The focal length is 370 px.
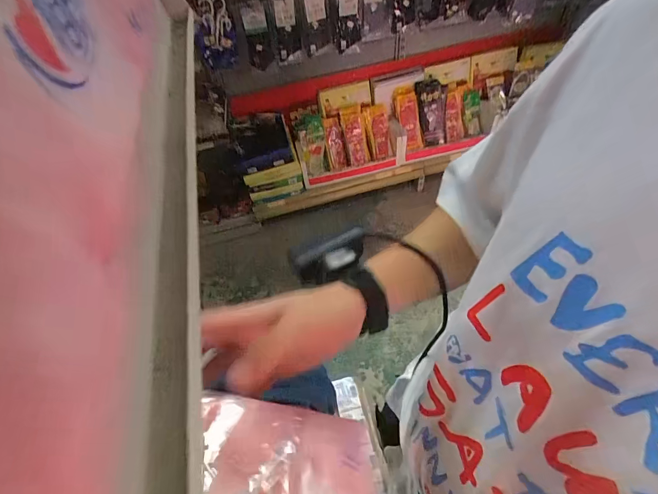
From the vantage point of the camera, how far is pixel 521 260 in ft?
0.762

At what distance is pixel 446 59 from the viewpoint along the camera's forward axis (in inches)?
67.42

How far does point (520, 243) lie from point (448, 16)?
1.629 meters

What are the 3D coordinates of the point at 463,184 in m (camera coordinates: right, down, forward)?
(0.131, -0.061, 0.359)

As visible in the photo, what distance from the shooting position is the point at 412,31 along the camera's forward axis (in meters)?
1.552

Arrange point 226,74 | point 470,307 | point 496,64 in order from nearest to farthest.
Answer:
1. point 470,307
2. point 226,74
3. point 496,64

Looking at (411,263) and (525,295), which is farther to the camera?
(411,263)

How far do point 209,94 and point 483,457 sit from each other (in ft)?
5.717

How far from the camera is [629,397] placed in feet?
0.590

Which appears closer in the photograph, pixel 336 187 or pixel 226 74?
pixel 226 74

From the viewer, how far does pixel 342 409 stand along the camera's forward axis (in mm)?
1020

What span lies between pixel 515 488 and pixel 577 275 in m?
0.158

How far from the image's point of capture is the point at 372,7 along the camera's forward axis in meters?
1.390

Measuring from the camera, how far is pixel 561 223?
21.0 cm

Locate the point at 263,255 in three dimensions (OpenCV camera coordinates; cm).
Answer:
(-35.5, 4.7, 198.9)

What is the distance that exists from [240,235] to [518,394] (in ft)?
5.828

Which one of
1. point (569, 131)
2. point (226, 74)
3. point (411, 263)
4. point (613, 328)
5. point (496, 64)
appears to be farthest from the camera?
point (496, 64)

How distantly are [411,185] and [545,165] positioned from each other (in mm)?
1738

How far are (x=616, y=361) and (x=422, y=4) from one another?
1.615 m

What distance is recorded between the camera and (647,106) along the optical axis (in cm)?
18.3

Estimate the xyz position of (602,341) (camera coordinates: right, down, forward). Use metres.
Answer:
(0.140, 0.048, 0.188)

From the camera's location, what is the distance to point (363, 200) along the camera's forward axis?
6.349 ft
